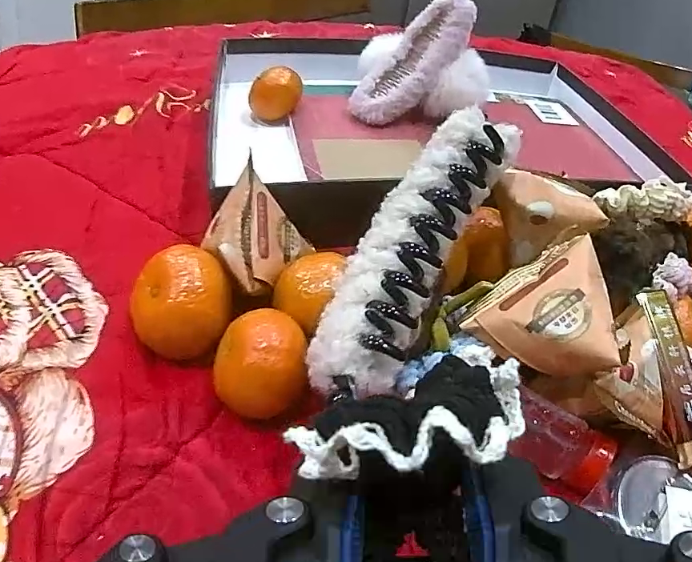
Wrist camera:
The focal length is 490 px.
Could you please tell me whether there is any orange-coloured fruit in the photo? Yes, there is.
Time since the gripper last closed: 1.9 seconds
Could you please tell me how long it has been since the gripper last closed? It has been 1.9 seconds since the gripper last closed.
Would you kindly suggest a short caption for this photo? Fluffy hair accessories, oranges and snacks on red fabric
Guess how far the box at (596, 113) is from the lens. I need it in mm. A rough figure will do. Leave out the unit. 367
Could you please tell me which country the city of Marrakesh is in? Marrakesh is in Morocco.
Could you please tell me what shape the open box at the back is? Rectangular
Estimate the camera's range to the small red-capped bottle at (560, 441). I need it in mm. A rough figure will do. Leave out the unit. 154
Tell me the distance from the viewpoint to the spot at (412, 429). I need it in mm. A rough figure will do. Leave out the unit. 90
